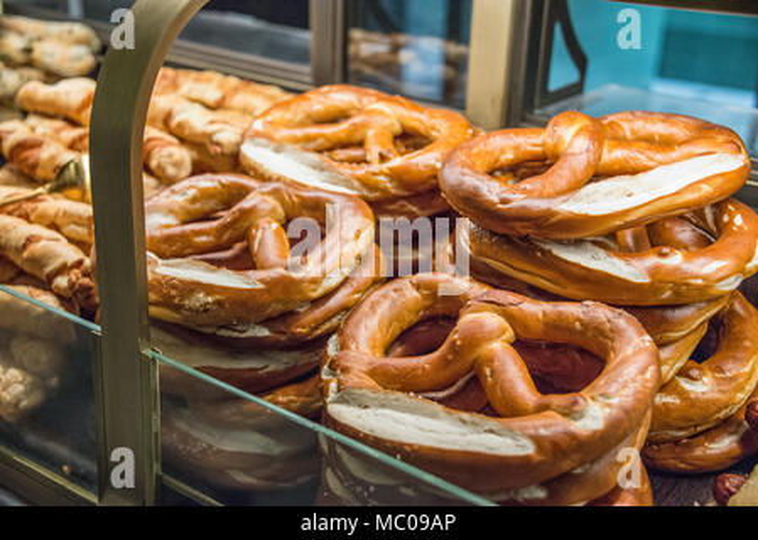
[request] how far away is the pretzel knot at (502, 378) from the camera in this shot
Write numbers in words.
[reply] seventy-eight centimetres
[request] Measure the surface at (431, 194) to the pretzel knot at (502, 378), straight line. Write numbers in words.
[reply] twenty-nine centimetres
[request] How far is the surface at (593, 211) away from the surface at (569, 127)? Write numbers in words.
[reply] eleven centimetres
[request] What's the range from the camera to the surface at (569, 127)? Write numbers in words.
[reply] ninety-four centimetres
[request] Which object lies further away from the lens, the surface at (444, 419) or the surface at (431, 194)?
[reply] the surface at (431, 194)
[request] Guess how far the surface at (593, 211) is from the lens. Write numbers in words.
[reply] eighty-six centimetres
